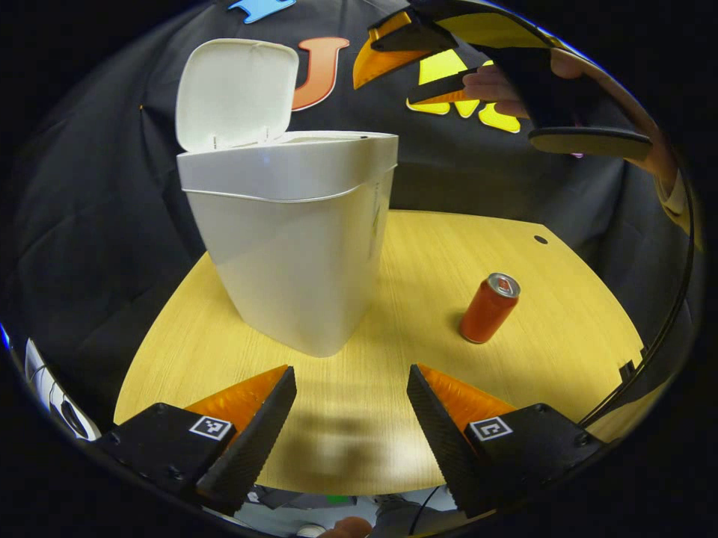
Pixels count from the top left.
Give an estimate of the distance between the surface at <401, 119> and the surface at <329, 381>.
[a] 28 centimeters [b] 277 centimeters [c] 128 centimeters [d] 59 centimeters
d

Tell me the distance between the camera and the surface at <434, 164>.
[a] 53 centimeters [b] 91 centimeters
a

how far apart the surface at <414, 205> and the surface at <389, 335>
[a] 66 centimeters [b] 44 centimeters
b

